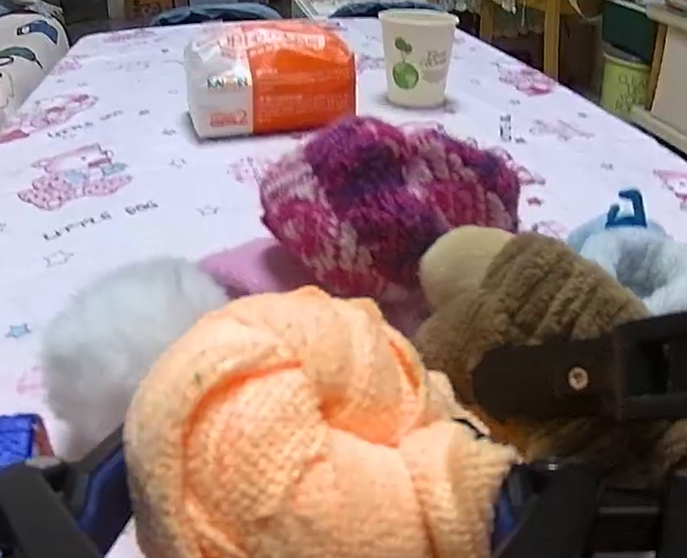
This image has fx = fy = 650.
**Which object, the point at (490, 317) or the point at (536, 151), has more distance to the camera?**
point at (536, 151)

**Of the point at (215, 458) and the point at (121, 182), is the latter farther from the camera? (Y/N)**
Y

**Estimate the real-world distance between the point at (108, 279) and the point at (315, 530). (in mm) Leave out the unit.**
116

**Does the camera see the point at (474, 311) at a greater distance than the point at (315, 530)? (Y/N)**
Y

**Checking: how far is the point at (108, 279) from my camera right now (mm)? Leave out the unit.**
190

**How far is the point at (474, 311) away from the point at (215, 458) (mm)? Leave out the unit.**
83

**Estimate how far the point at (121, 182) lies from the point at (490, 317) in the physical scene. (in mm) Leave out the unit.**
313

